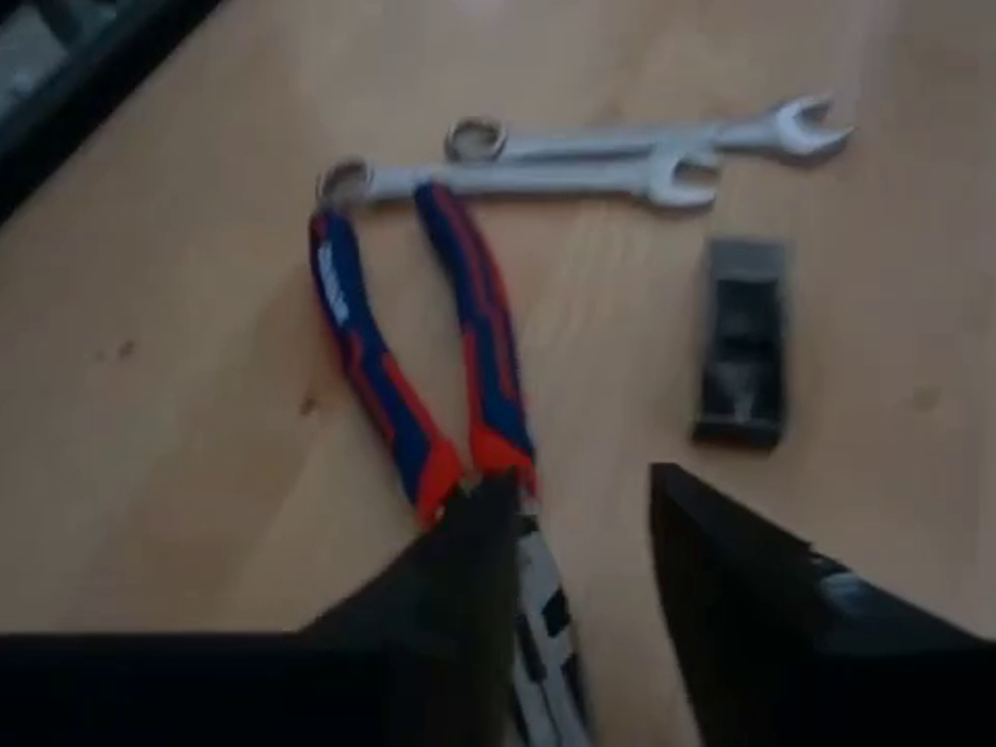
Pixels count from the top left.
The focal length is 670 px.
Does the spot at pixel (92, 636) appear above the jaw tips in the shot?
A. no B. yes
A.
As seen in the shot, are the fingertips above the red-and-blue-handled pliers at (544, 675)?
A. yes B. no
A.
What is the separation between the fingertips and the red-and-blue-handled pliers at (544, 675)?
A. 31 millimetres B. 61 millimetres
B.
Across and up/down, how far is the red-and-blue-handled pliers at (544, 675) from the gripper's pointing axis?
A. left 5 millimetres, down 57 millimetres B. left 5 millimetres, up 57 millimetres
A.
